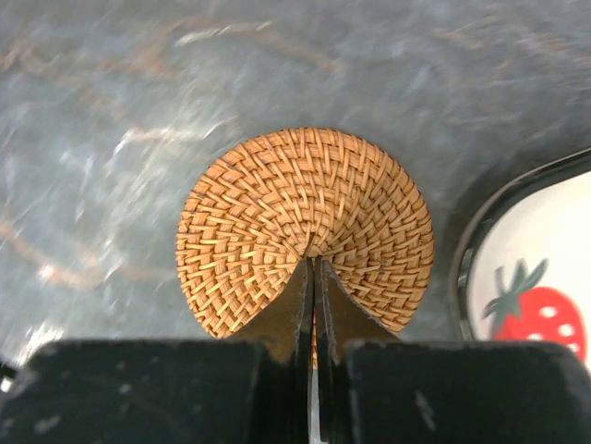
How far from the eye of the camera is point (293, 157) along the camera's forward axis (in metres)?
0.148

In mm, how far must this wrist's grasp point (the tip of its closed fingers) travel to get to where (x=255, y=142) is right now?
52

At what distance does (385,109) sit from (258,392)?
0.434 ft

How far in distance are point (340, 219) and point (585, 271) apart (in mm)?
105

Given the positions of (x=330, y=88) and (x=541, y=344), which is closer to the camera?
(x=541, y=344)

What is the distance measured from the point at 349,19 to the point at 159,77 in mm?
73

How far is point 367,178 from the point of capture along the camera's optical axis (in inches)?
5.83

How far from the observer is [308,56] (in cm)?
14.6

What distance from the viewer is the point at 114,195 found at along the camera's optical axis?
0.517 feet

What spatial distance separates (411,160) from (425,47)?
0.041 meters

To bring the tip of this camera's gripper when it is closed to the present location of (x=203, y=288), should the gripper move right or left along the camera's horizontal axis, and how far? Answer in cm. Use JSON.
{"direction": "left", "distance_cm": 4.2}

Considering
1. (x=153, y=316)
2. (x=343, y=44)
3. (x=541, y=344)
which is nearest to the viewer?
(x=541, y=344)

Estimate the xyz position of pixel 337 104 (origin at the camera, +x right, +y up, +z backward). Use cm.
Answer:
(1.6, 4.4, -14.9)

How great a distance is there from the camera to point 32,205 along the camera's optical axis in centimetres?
15.9

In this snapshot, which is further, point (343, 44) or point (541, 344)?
point (343, 44)

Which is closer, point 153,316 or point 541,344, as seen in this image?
point 541,344

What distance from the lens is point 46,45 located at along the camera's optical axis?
0.148m

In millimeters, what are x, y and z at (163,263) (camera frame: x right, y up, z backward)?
(-52, -16, -162)

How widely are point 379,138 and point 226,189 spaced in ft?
0.199

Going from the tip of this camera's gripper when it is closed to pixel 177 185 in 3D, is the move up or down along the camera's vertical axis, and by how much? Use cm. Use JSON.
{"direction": "up", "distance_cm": 3.1}

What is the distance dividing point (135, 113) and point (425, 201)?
0.115 m

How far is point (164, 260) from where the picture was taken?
0.162m

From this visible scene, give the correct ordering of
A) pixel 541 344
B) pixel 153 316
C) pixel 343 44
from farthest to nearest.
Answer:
pixel 153 316, pixel 343 44, pixel 541 344

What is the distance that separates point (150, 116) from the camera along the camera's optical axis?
0.497 ft

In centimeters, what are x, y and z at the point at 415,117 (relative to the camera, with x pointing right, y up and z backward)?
(4.6, 4.0, -14.9)

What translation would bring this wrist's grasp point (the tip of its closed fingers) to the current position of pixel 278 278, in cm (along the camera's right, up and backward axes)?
(-1.4, -0.4, -0.3)

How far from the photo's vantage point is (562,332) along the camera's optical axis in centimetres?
16.1
